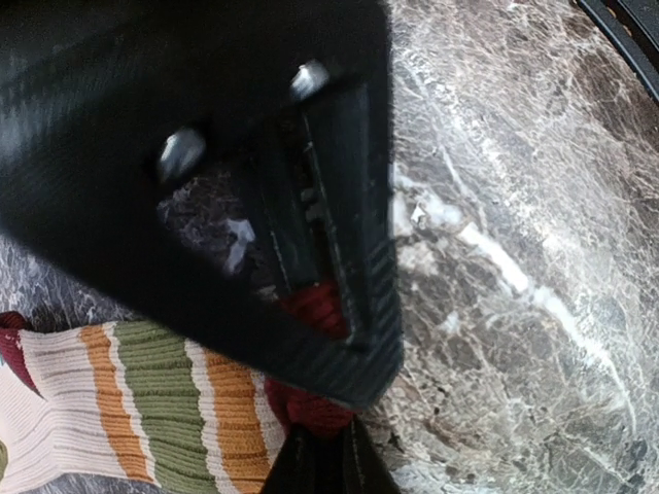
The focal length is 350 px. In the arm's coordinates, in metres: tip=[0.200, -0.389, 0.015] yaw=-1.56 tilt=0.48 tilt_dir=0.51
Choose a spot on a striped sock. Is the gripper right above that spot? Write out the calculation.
Striped sock: at (140, 403)
Where the gripper would land: (329, 435)
Offset right in the image ≈ -0.068 m
Offset up in the image ≈ 0.000 m
Image right, in the arm's axes = (cos(yaw), sin(yaw)) = (cos(-1.56), sin(-1.56)) = (0.011, -1.000)
Image up, in the arm's axes = (-sin(yaw), cos(yaw)) = (1.000, 0.011)
Move = offset right × image right + offset up × image up = -0.068 × (0.011, -1.000) + 0.000 × (1.000, 0.011) = (-0.001, 0.068) m
Goal = tip + move = (0.200, -0.389) + (-0.001, 0.068) = (0.199, -0.321) m
Distance to move = √((-0.001)² + 0.068²) = 0.068 m
Lined up (within 0.02 m)? 0.068 ≥ 0.02, so no
